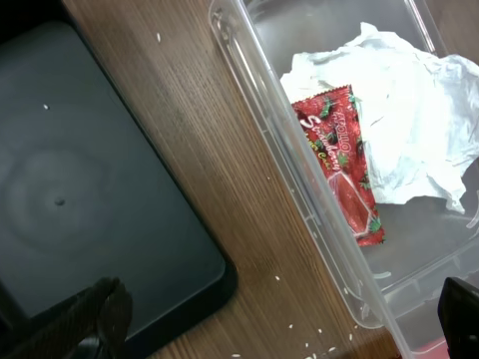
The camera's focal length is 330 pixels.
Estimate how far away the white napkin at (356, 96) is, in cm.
29.3
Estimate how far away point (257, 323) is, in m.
0.286
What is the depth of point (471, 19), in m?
0.267
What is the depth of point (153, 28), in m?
0.275
